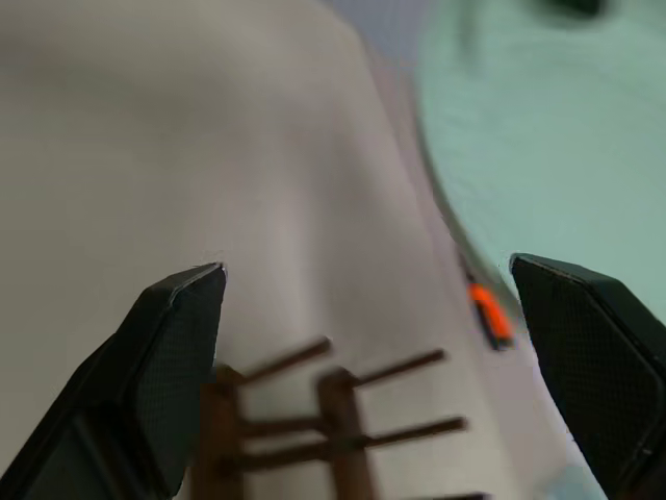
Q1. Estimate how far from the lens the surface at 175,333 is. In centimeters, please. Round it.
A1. It's roughly 7 centimeters from the lens.

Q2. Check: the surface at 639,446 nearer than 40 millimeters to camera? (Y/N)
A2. N

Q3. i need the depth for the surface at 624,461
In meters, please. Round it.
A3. Close to 0.06 meters.

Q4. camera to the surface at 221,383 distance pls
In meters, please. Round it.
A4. That's 0.23 meters.

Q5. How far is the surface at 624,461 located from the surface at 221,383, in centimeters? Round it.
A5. ~20 centimeters

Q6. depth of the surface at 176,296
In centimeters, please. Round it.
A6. Estimated at 8 centimeters.

